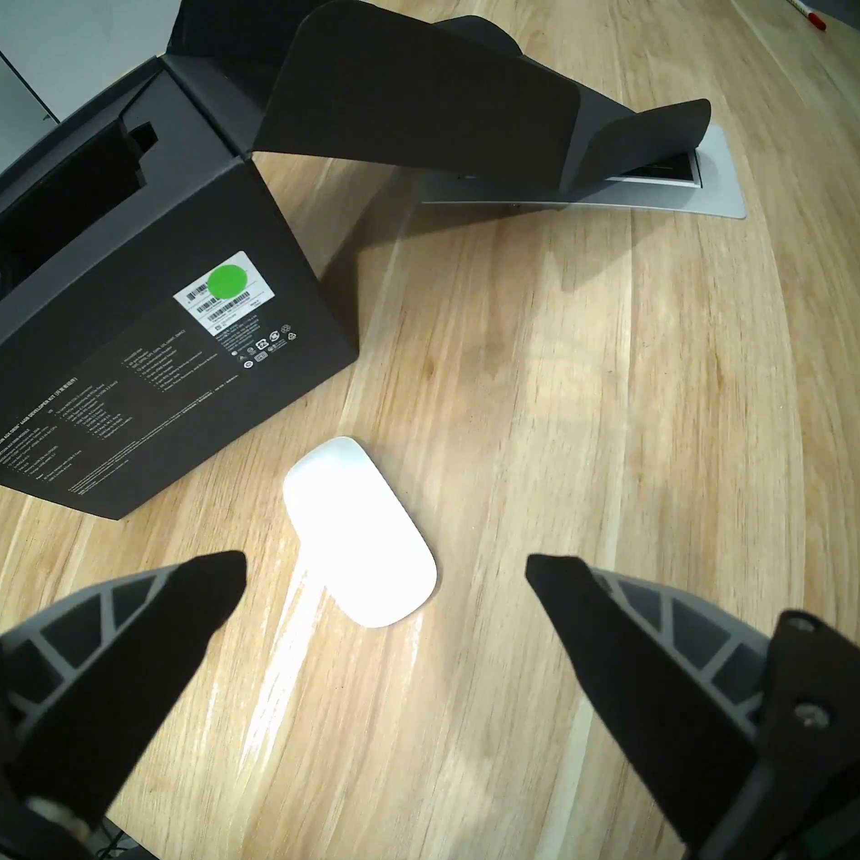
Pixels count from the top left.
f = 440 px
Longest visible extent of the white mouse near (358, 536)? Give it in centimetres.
11.3 cm

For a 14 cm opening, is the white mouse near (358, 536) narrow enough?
Yes

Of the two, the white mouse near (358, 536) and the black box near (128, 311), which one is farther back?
The white mouse

